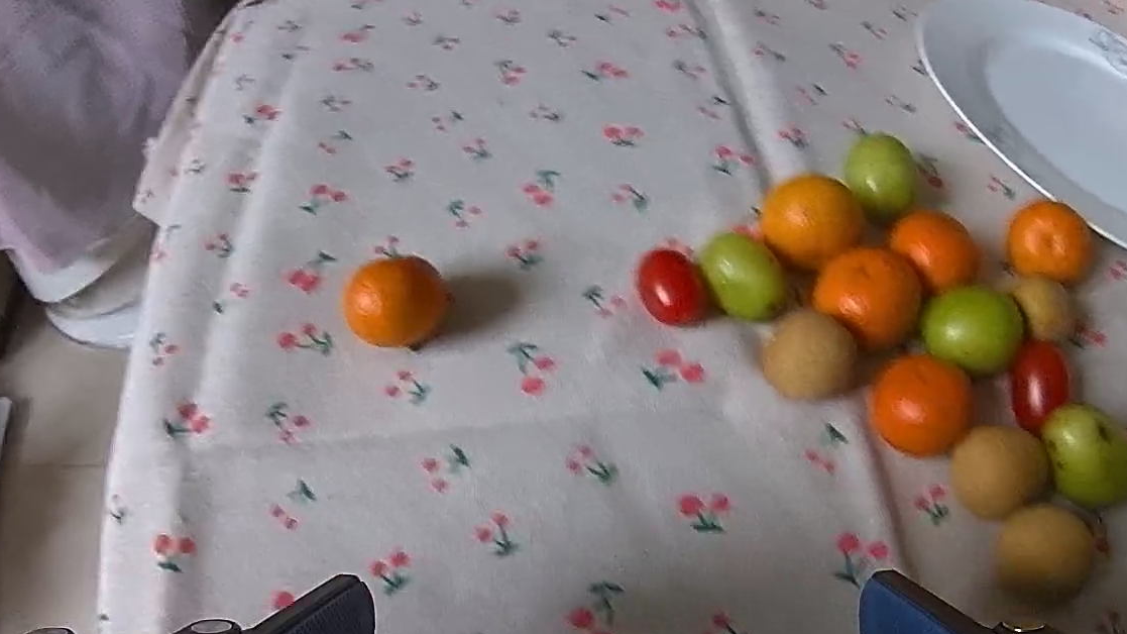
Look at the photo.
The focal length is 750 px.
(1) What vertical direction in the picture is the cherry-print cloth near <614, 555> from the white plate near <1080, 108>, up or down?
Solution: Down
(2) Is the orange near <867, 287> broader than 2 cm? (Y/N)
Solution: Y
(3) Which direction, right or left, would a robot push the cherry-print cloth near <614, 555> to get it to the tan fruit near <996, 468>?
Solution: Right
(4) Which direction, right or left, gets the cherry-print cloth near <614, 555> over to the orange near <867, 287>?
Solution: Right
